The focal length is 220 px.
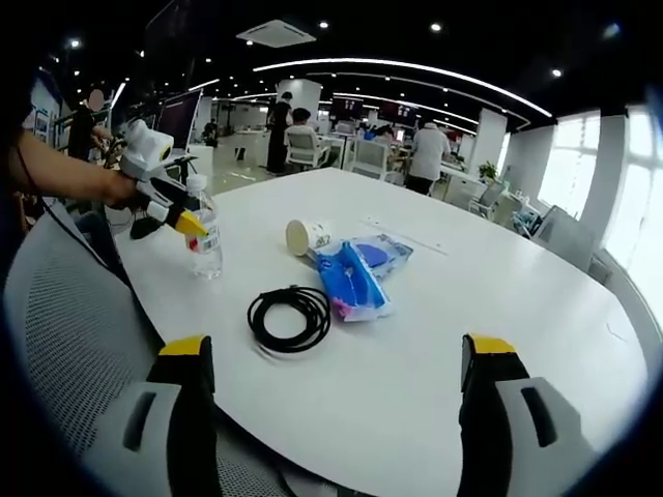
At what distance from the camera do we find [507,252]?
0.65 metres

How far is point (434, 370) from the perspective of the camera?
0.799 ft

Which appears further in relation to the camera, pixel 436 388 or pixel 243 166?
pixel 243 166

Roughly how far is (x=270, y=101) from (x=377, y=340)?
6.55 metres

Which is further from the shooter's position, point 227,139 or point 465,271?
point 227,139

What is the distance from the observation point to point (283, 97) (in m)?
3.27

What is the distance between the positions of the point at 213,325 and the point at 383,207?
679 millimetres

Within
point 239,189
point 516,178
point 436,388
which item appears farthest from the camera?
point 516,178

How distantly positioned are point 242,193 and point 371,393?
0.72 meters

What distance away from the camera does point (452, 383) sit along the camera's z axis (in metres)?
0.22

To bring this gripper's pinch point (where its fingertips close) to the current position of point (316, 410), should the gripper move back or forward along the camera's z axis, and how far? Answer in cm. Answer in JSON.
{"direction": "forward", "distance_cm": 5.9}

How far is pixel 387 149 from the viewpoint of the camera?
93.13 inches

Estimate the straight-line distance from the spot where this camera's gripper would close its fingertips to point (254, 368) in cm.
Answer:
17.0

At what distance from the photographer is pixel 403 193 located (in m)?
1.05

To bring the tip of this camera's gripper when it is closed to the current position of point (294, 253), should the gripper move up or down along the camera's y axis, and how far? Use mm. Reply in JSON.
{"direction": "up", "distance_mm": 37}

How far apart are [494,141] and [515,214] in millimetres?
3170

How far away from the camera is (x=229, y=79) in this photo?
14.565 feet

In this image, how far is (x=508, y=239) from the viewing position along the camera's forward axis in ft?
2.53

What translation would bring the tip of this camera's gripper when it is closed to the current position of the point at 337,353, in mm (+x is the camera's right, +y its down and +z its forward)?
(-9, 87, 132)

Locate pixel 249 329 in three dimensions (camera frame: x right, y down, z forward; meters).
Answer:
(-0.119, 0.118, 0.267)

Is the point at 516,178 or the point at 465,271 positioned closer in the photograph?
the point at 465,271

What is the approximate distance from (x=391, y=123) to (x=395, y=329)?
11.202 feet

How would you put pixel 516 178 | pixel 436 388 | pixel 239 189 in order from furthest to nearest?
pixel 516 178 → pixel 239 189 → pixel 436 388

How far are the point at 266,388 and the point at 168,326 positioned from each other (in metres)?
0.17

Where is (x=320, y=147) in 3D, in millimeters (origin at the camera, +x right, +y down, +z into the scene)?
(-222, -1416, 2995)

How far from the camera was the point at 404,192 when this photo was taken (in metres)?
1.07

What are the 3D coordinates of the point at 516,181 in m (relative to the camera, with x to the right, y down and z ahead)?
(4.129, -1.424, 3.590)
